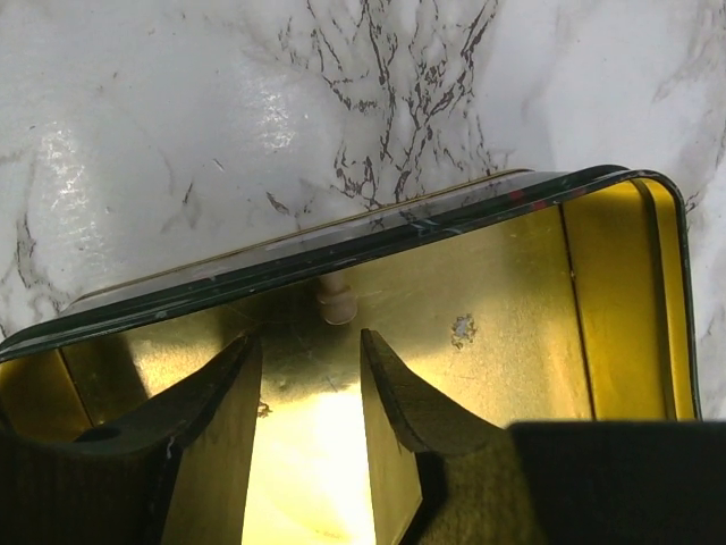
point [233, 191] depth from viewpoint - 15.2 cm
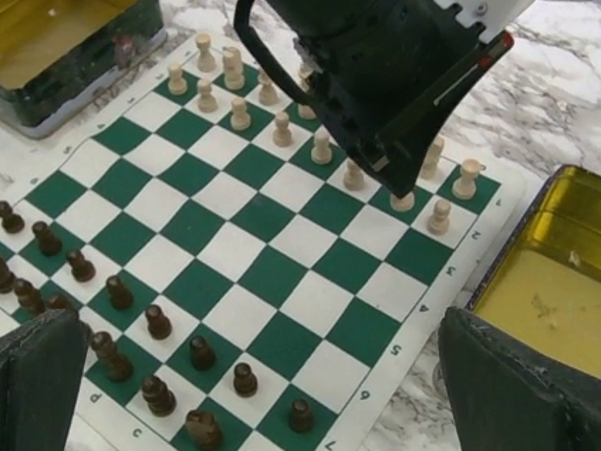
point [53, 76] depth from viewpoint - 49.3 cm
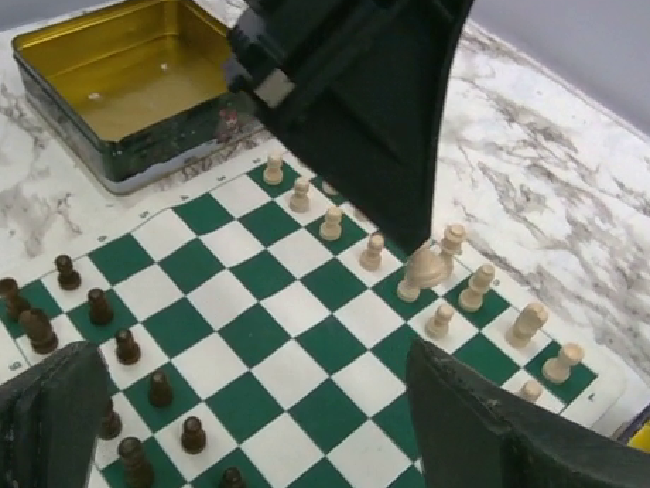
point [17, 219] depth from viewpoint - 45.5 cm
